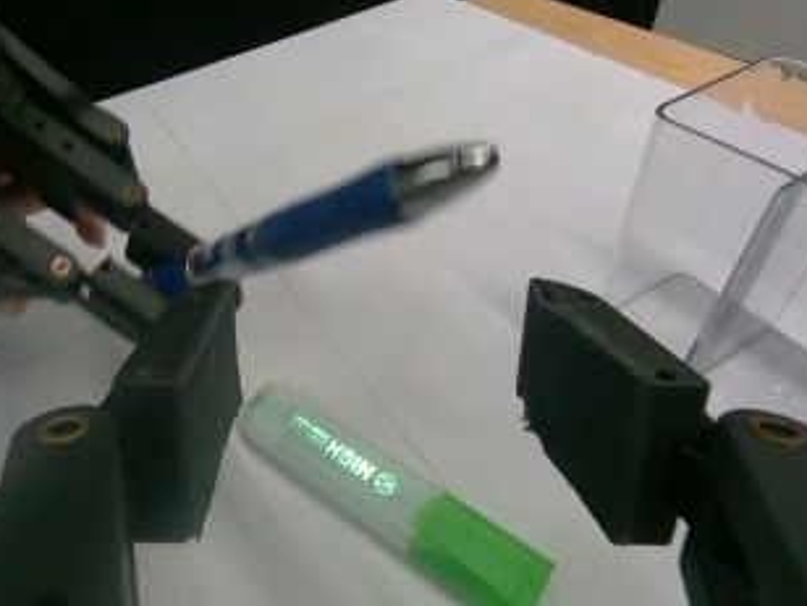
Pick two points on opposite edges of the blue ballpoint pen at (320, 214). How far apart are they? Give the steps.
Real span ≈ 1.0 cm
Edges: (314, 196), (331, 246)
Span in the image = sqrt((331 - 314)^2 + (246 - 196)^2) = 53 px
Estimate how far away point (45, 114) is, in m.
0.179
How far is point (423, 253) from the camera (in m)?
0.291
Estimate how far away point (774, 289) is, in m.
0.164
